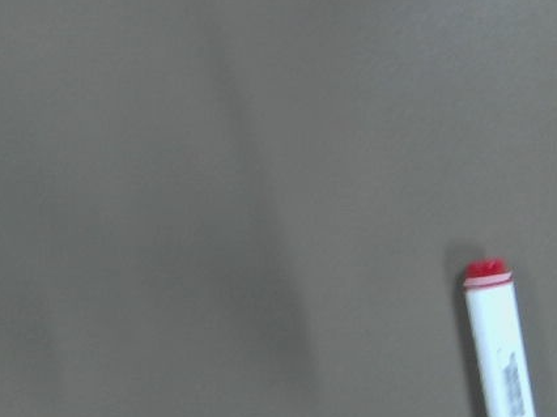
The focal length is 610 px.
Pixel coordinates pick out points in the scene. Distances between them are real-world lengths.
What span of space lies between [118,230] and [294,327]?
74 millimetres

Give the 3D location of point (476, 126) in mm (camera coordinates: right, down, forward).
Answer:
(74, -31, 226)

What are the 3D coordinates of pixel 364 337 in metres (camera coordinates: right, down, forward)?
(0.031, 0.047, 0.221)

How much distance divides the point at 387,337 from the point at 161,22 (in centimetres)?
14.4

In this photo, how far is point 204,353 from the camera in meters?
0.221

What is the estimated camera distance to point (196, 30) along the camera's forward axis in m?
0.231

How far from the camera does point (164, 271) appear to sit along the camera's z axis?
0.223m

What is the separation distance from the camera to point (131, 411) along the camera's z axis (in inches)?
8.66

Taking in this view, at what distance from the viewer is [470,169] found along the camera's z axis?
0.225m

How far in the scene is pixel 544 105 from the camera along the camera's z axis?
8.90 inches

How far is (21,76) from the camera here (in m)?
0.229

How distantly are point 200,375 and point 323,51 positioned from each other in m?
0.129

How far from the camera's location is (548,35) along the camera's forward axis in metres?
0.229

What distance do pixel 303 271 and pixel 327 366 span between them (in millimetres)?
36

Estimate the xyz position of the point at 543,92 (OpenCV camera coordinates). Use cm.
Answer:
(9.9, -4.3, 22.7)

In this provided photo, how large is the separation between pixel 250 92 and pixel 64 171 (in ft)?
0.246

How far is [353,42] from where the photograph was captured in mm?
230

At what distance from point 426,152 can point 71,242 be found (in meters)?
0.136
